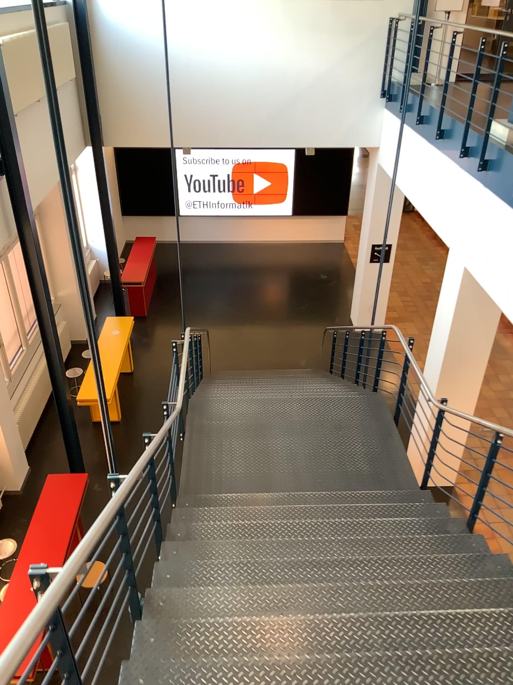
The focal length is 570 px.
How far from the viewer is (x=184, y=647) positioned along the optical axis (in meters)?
2.58

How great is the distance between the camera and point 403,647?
8.28ft

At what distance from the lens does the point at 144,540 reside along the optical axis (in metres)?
3.31

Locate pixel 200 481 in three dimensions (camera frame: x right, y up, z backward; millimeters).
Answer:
(-482, -1281, -4977)

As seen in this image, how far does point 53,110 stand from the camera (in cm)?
189

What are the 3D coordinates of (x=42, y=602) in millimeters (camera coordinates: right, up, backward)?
(-477, -597, -1274)

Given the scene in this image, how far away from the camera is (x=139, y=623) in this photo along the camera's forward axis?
272 centimetres

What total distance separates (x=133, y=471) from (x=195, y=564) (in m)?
1.18

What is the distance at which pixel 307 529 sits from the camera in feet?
12.9

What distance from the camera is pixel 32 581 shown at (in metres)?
1.50

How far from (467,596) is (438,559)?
1.60 feet

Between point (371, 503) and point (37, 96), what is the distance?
3770 mm

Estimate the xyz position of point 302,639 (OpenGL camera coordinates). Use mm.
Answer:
(212, -1386, -2592)

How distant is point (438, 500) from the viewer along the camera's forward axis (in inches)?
183

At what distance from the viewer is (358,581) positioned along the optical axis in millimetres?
3174
